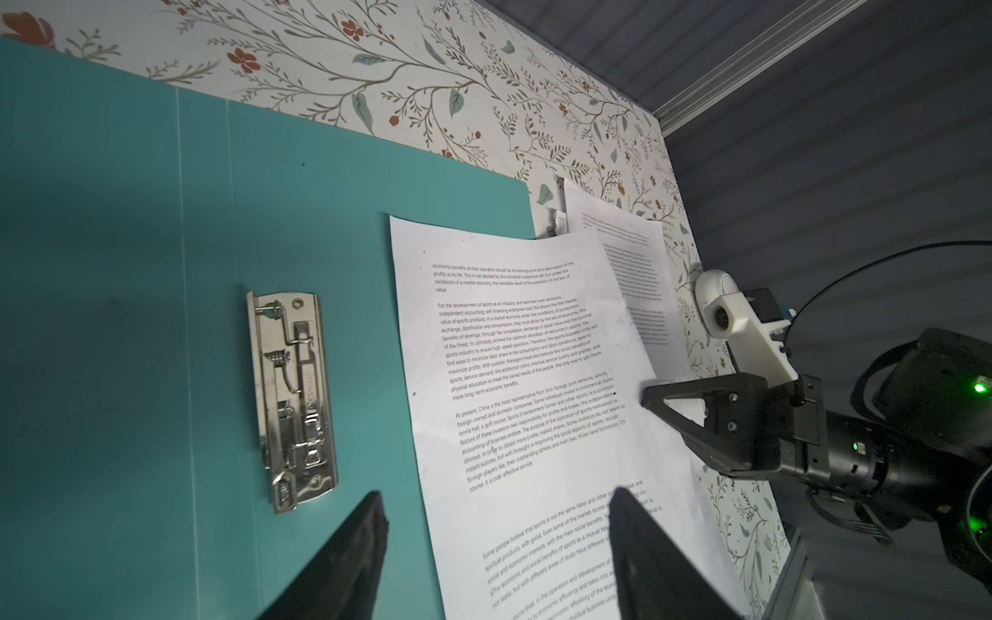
Question: Suppose a robot must pull the metal clip at 284,315, not push it, so it ends up further off-centre in the image. Which side of the metal clip at 284,315 should the gripper hold, left or right?
Answer: Left.

Question: When shrinking the frame from the left edge only, which survives the crop longest, the page at 528,365 or the metal clip at 284,315?
Answer: The page.

